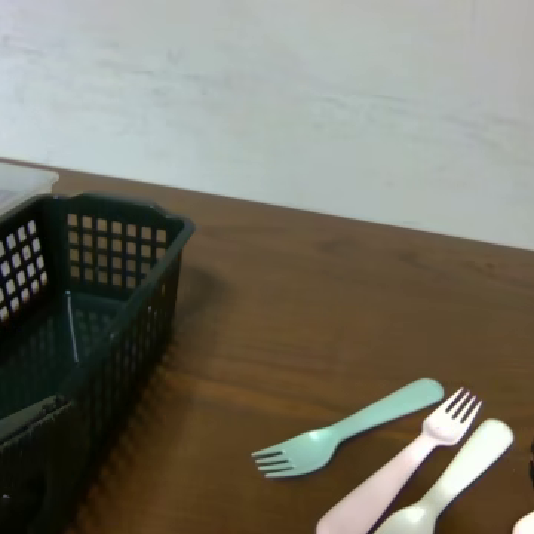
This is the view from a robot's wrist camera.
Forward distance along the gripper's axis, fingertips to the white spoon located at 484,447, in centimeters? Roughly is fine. about 17 cm
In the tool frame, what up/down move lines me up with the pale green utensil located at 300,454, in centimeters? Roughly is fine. down: 16 cm
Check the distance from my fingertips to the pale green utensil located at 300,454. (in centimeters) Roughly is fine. about 22 cm
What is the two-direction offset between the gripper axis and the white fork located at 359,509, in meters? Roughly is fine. right: 0.03 m, down: 0.17 m
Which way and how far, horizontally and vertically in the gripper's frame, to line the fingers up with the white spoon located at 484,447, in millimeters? right: 121 mm, down: 175 mm
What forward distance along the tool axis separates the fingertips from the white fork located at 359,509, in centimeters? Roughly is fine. about 12 cm
